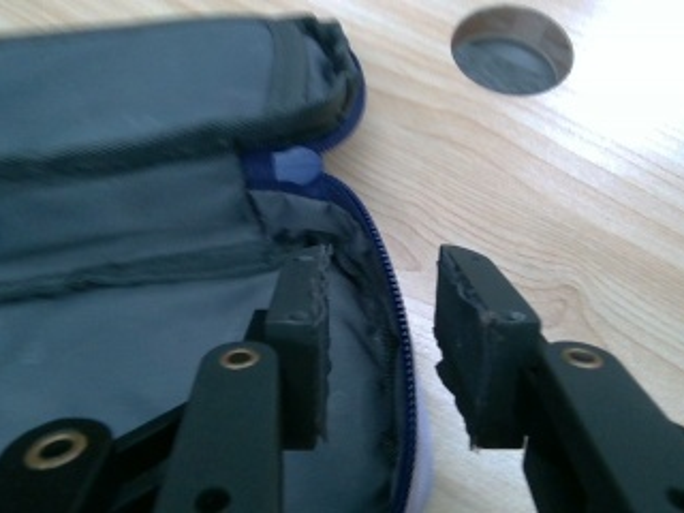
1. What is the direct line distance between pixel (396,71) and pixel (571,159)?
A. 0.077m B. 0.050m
A
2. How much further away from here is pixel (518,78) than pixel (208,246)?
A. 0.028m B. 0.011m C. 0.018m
A
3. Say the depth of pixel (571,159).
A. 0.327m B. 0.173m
B
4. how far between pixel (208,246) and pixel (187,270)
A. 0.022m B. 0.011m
B
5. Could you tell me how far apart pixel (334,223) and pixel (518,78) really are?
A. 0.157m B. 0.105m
B
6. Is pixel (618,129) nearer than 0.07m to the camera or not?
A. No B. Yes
A
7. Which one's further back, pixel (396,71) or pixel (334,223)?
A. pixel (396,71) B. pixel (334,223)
A
